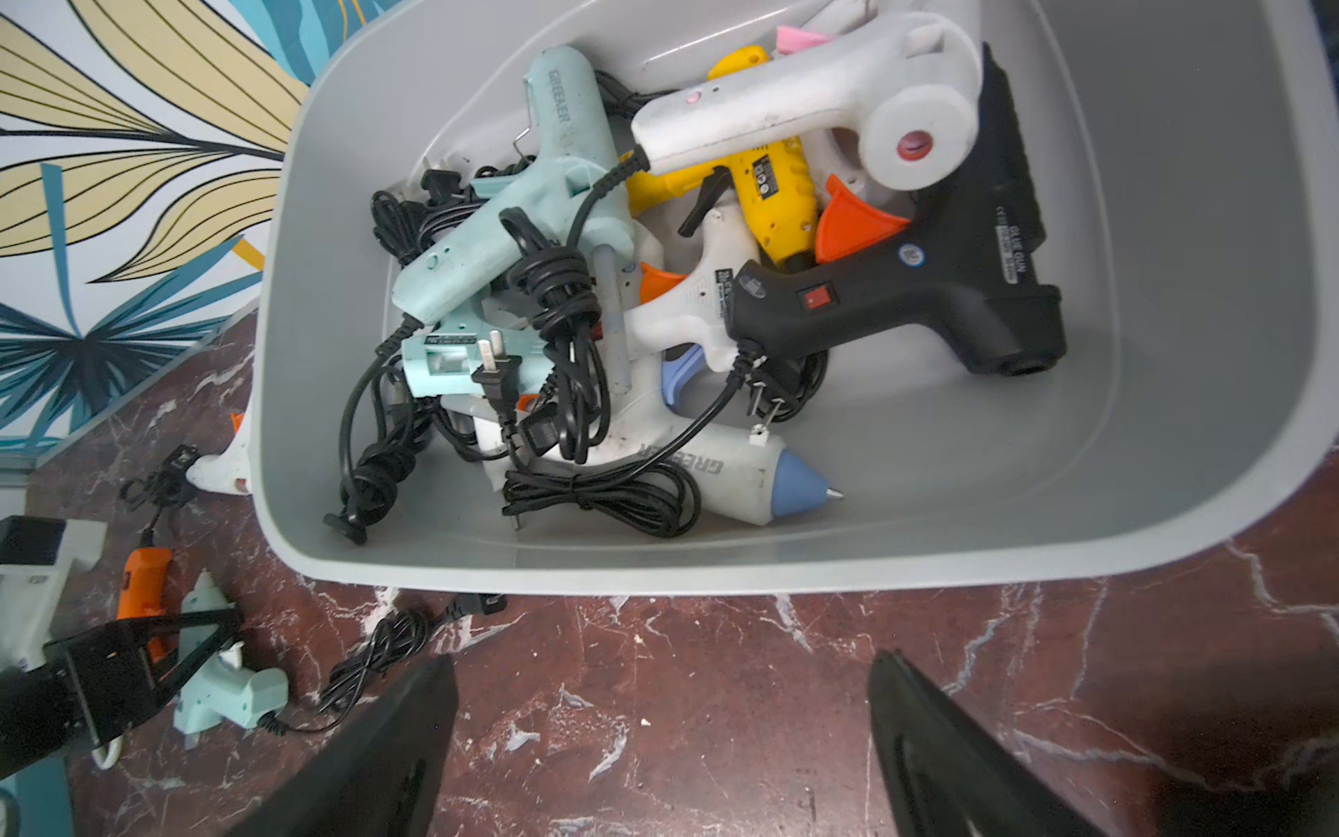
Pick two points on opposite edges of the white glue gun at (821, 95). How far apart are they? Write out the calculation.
Real span ≈ 12.9 cm
Opposite edges: (667, 95), (978, 95)
Span in pixels = 978 − 667 = 311 px
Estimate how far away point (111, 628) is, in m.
0.32
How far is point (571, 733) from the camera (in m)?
0.28
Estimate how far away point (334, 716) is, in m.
0.34
